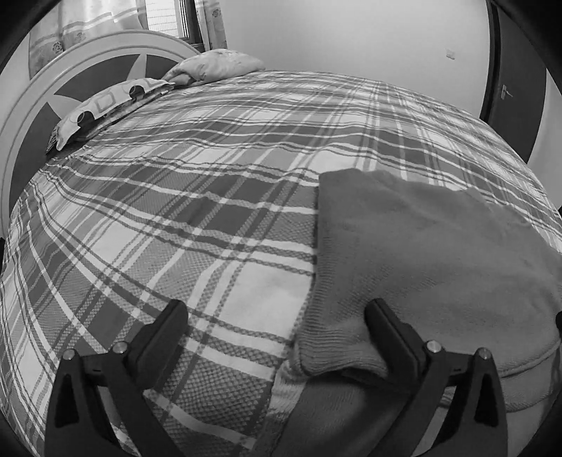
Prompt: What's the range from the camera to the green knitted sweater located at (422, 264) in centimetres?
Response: In camera coordinates, the green knitted sweater located at (422, 264) has a depth of 10.5 centimeters.

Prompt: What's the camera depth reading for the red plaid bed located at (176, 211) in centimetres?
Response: The red plaid bed located at (176, 211) lies at roughly 18.7 centimeters from the camera.

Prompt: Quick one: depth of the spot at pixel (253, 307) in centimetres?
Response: The camera is separated from the spot at pixel (253, 307) by 11.7 centimeters.

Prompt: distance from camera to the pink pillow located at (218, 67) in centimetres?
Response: The camera depth at the pink pillow located at (218, 67) is 81.4 centimeters.

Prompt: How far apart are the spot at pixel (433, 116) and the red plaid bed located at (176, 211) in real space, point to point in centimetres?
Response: The estimated distance from the red plaid bed located at (176, 211) to the spot at pixel (433, 116) is 63.3 centimeters.

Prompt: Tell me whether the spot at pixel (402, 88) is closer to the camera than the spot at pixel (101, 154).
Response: Nope

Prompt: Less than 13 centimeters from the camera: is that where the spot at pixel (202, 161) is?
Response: Nope

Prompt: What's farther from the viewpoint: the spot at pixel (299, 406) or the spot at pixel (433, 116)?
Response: In terms of distance to the camera, between the spot at pixel (299, 406) and the spot at pixel (433, 116) the larger belongs to the spot at pixel (433, 116).

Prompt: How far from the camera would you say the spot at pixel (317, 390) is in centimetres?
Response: The distance from the camera to the spot at pixel (317, 390) is 7.9 centimeters.

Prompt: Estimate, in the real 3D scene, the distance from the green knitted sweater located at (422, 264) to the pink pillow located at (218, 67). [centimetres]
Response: The green knitted sweater located at (422, 264) and the pink pillow located at (218, 67) sit about 120.5 centimeters from each other.

